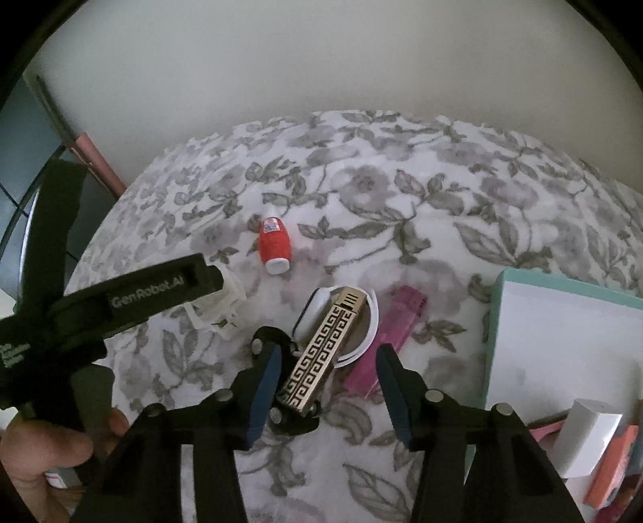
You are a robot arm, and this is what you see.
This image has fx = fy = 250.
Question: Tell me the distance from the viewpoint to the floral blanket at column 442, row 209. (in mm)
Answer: The depth is 197 millimetres.

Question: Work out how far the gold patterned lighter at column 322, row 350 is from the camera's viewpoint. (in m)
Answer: I'd say 0.129 metres.

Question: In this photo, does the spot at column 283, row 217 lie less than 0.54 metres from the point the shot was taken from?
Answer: yes

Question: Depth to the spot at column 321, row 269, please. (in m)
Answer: 0.201 metres, roughly.

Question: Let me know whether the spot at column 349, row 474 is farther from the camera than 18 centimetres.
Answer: no

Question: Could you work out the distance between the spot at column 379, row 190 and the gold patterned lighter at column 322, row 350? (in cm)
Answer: Around 16.9 centimetres, point to point.

